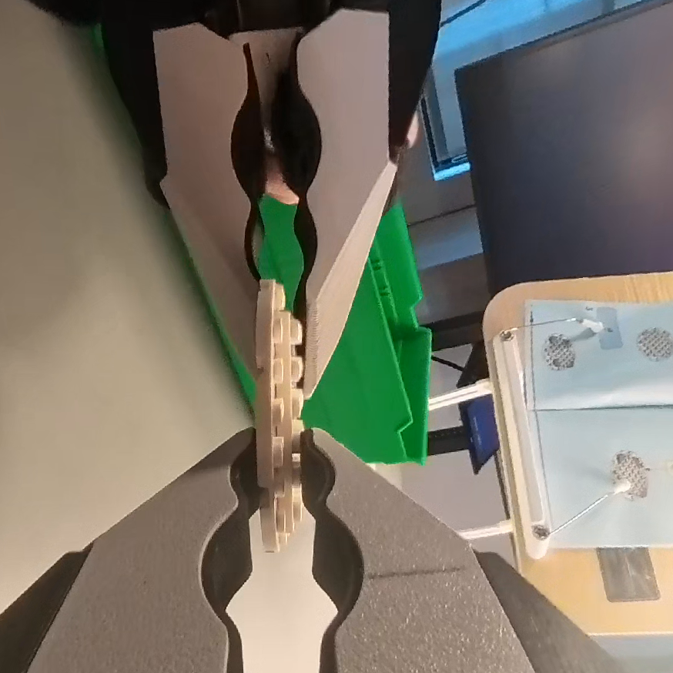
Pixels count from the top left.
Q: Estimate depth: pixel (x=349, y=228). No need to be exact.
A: 17 centimetres.
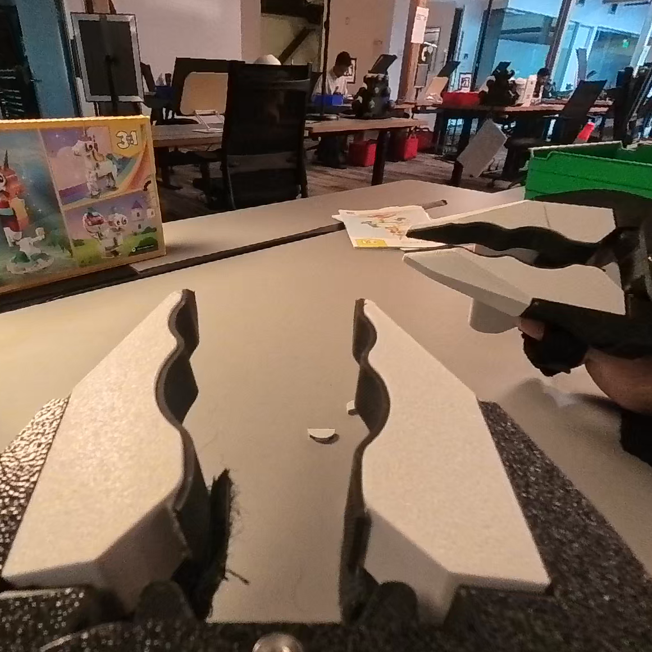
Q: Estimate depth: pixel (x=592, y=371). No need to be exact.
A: 28 centimetres.
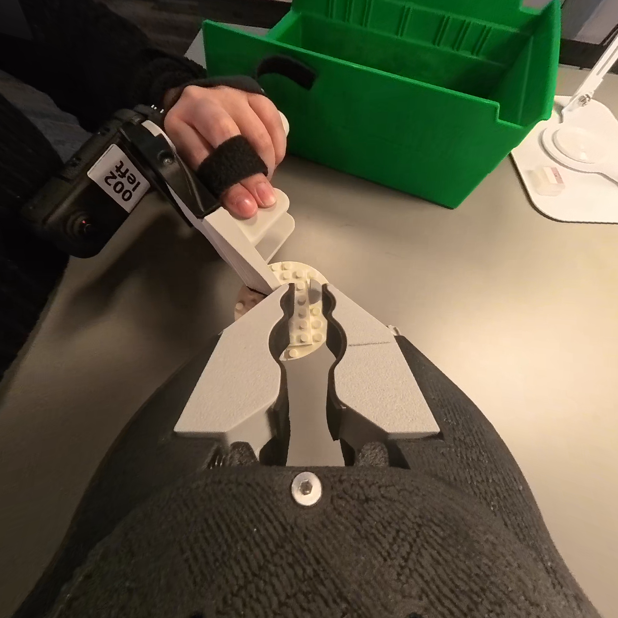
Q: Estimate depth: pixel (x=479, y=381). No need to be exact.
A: 21 centimetres.
